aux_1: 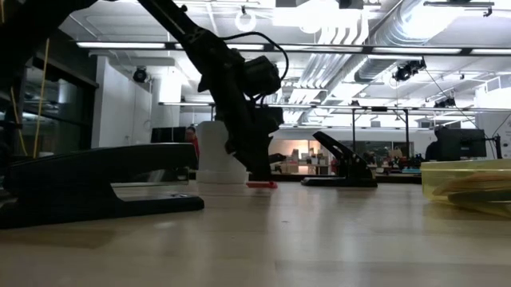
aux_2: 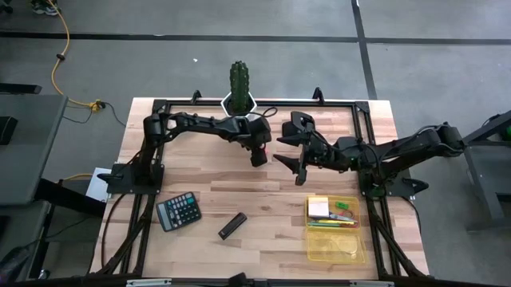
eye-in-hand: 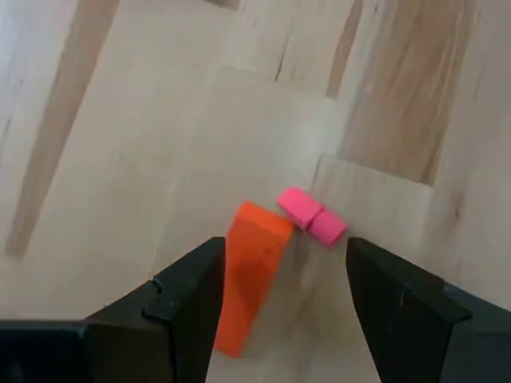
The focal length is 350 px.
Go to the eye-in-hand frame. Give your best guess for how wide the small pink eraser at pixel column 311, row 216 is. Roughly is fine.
14 mm.

